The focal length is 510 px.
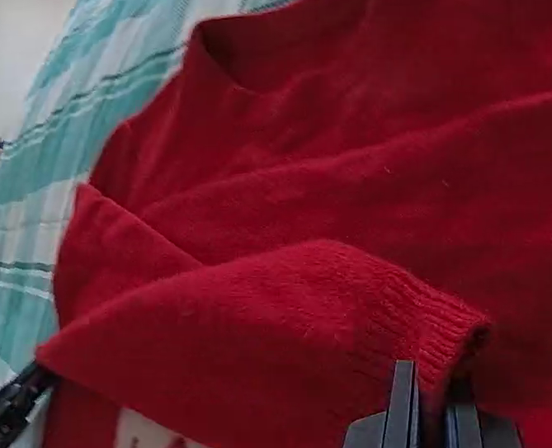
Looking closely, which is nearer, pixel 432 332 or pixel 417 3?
pixel 432 332

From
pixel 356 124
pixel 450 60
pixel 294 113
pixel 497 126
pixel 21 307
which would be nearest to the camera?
pixel 497 126

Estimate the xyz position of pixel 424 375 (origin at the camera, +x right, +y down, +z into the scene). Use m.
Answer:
(0.035, 0.037, 0.114)

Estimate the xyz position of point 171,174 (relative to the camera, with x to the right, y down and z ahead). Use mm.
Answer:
(-60, -27, 283)

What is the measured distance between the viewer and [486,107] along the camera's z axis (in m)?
0.164

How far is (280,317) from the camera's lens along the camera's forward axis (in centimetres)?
15.2

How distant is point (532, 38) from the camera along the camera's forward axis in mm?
162

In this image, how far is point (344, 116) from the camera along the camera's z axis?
0.702 ft

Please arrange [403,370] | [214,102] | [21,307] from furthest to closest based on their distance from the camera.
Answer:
[21,307] > [214,102] > [403,370]

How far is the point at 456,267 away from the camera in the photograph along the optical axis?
149mm

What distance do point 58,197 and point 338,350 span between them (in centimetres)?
37.3

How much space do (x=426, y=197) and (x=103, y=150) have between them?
260mm

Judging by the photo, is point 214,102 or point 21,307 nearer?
point 214,102

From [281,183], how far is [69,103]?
394 mm

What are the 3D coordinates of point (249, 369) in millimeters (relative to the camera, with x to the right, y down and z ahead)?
(-10, 46, 160)

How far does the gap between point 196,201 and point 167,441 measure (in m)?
0.114

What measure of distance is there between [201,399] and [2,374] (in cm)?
35.7

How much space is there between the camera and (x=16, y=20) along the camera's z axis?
6.107 ft

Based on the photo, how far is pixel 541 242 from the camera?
13.1cm

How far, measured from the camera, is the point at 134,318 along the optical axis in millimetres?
199

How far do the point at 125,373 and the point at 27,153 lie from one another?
1.606ft

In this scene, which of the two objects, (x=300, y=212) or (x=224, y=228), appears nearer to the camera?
(x=300, y=212)

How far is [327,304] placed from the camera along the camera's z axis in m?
0.146
